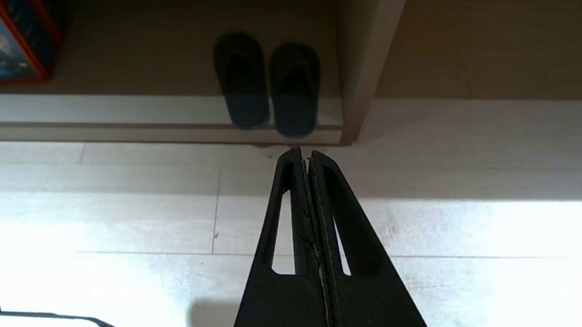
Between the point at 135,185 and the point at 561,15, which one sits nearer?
the point at 135,185

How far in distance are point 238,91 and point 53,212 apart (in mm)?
454

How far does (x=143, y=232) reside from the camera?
715 millimetres

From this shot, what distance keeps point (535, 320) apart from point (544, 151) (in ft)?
1.246

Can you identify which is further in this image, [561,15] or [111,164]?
[561,15]

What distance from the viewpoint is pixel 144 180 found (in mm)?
768

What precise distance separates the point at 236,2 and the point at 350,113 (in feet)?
1.443

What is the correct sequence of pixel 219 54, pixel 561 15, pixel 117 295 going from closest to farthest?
pixel 117 295 < pixel 219 54 < pixel 561 15

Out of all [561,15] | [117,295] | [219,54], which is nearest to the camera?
[117,295]

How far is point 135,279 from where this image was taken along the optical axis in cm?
67.1

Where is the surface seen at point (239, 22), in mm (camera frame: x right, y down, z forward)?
(-126, -340, 894)

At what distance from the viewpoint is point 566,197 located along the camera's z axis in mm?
791

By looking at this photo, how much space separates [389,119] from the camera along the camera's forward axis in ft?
2.842

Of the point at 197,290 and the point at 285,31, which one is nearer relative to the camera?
the point at 197,290

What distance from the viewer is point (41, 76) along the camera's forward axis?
0.775m

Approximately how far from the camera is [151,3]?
91.4 cm

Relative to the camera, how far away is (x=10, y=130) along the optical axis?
0.762 m

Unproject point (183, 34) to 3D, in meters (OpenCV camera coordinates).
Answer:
(-0.255, -0.306, 0.869)

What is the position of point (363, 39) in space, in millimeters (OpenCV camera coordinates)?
(117, -204, 616)

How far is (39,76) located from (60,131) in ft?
0.424

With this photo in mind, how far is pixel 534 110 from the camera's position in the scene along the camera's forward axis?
0.895 m

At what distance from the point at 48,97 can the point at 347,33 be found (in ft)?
2.112

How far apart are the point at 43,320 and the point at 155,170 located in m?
0.415
